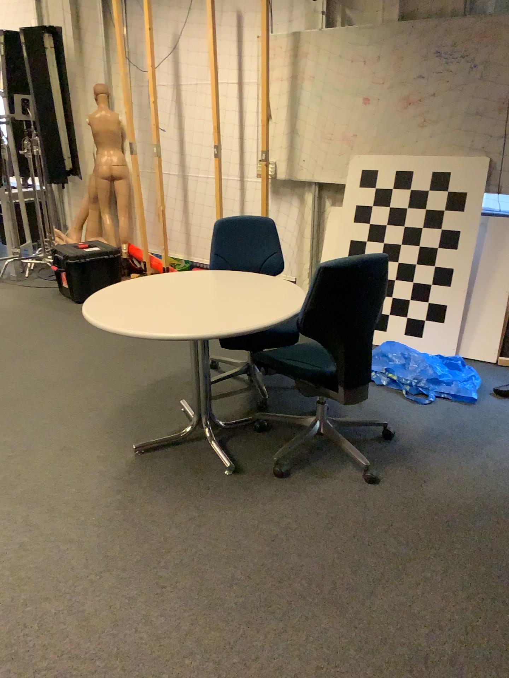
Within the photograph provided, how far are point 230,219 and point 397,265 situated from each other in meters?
1.23

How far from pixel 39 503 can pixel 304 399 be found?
1338 millimetres

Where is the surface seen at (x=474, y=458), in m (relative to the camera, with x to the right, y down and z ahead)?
(1.02, 0.58, 2.60)

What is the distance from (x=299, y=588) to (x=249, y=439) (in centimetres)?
97

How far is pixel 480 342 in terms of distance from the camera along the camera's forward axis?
3668mm

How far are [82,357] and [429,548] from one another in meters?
2.50

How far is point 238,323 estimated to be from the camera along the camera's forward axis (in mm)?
2152

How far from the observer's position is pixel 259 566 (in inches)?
77.7

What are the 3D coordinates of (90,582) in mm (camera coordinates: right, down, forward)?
(-551, 849, 1903)

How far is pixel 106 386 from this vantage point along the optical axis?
331 centimetres

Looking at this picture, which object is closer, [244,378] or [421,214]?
[244,378]

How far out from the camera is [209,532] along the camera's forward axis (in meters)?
2.14

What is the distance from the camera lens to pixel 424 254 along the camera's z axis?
372cm

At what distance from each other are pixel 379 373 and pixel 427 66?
197 cm

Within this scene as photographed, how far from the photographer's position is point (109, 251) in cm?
481

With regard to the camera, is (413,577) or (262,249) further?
(262,249)

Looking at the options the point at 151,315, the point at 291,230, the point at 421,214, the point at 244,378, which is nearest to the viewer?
the point at 151,315

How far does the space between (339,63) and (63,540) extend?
3.42 metres

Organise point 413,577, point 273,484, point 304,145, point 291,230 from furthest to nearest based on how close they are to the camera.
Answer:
point 291,230 > point 304,145 > point 273,484 > point 413,577

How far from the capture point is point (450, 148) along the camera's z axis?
360 centimetres

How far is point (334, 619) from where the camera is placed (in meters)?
1.77

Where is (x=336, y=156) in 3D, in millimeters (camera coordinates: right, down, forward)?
(603, -1269, 4078)
